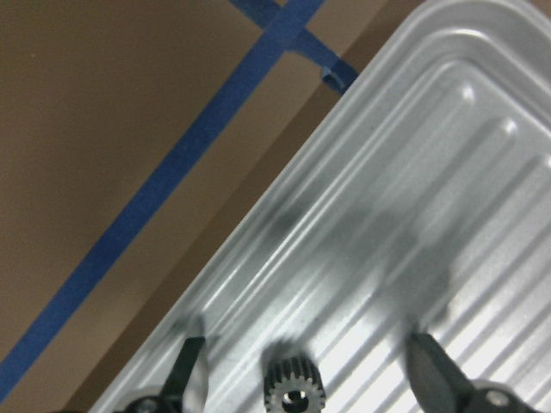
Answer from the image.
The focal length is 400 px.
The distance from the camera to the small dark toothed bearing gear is 137 mm.
